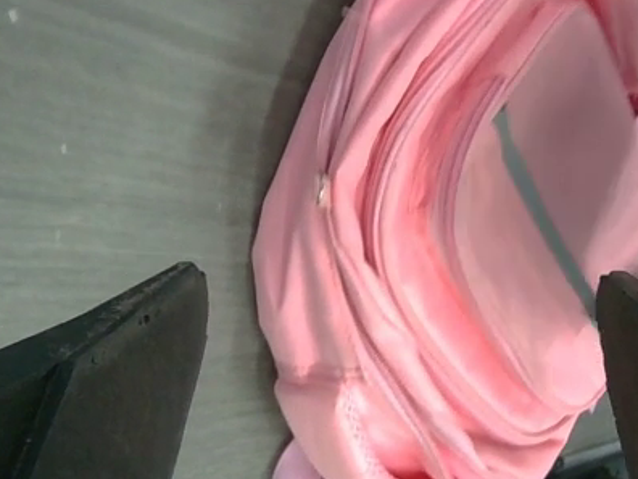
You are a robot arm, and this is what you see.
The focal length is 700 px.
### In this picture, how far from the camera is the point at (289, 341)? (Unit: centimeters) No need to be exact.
31 cm

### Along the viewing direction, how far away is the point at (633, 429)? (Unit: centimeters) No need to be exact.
12 cm

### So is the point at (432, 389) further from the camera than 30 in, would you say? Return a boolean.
false

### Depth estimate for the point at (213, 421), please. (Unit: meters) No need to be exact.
0.32 m

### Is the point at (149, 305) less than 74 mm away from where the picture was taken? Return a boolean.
false

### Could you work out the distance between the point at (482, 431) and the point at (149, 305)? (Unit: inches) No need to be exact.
11 in

